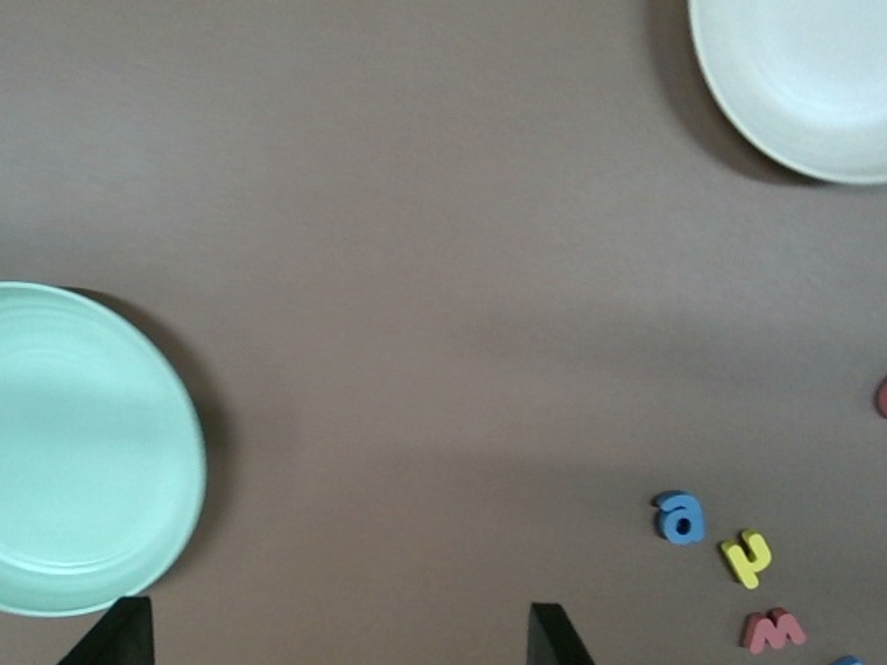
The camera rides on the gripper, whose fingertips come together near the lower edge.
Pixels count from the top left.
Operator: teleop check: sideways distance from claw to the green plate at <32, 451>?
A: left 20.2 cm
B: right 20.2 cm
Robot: A
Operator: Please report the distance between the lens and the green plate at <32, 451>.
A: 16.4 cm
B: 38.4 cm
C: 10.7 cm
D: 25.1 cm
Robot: B
